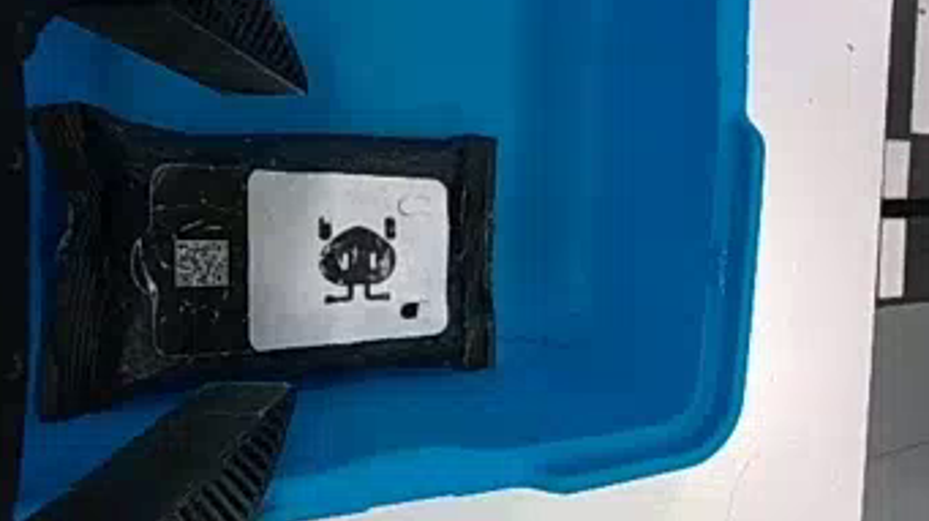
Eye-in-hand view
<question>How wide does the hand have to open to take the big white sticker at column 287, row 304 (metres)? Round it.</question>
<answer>I'd estimate 0.06 metres.</answer>
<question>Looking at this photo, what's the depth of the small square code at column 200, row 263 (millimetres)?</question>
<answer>Roughly 172 millimetres from the viewpoint.</answer>
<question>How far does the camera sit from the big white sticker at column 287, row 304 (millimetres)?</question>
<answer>Estimated at 184 millimetres.</answer>
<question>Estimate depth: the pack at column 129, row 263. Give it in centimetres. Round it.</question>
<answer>Roughly 17 centimetres from the viewpoint.</answer>
